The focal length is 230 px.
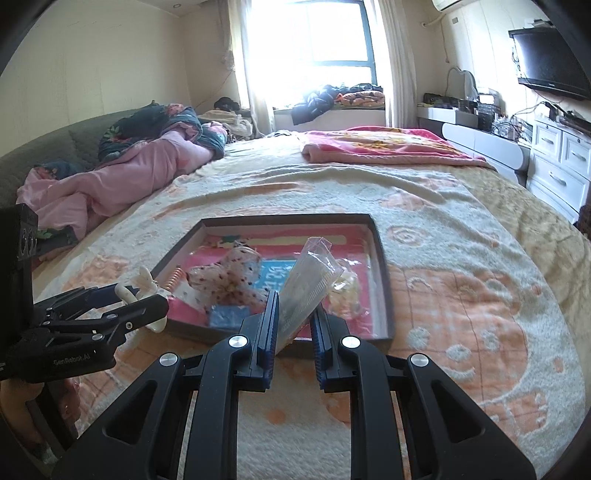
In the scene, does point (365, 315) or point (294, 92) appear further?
point (294, 92)

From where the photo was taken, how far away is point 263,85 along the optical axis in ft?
7.116

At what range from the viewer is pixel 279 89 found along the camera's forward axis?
2517 mm

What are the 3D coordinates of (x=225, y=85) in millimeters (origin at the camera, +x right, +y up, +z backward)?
(-833, 1938, -2231)

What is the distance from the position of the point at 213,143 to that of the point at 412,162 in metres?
1.028

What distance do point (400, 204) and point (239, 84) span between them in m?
2.630

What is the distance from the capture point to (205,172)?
35.93 inches

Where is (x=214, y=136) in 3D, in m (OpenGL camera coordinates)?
(-0.462, 0.625, -1.180)

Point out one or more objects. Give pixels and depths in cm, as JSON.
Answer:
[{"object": "spotted fabric bow", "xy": [222, 283], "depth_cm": 24.3}]

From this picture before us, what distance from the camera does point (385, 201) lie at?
0.449 metres

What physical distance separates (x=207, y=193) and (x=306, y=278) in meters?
0.564

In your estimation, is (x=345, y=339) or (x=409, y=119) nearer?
(x=345, y=339)

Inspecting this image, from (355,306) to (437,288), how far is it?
0.119m

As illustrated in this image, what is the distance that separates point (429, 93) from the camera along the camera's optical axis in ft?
6.566

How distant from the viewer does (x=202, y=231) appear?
39.7 cm

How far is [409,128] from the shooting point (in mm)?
2260

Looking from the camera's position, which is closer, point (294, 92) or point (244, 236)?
point (244, 236)

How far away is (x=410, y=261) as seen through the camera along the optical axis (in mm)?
280
